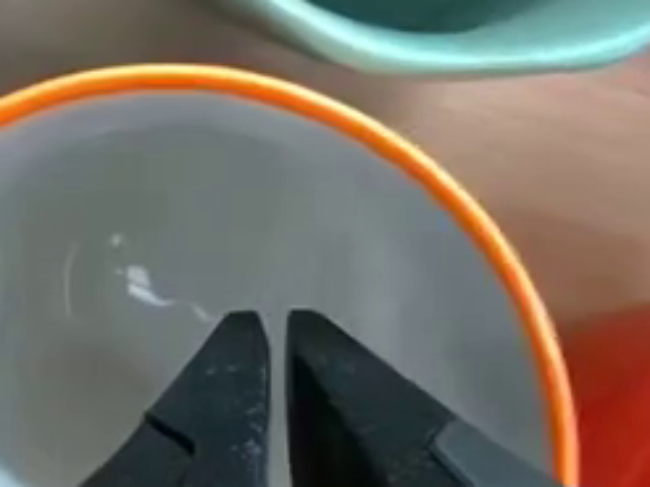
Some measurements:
sensor-to-pixel (369, 401) distance	8.1 centimeters.
pixel (322, 72) camera depth	18.9 centimeters.
nearer of pixel (130, 322) and pixel (464, 461)	Pixel (464, 461).
pixel (530, 411)/pixel (603, 417) farther from lens	Pixel (603, 417).
pixel (248, 293) distance to camera	15.9 centimeters.
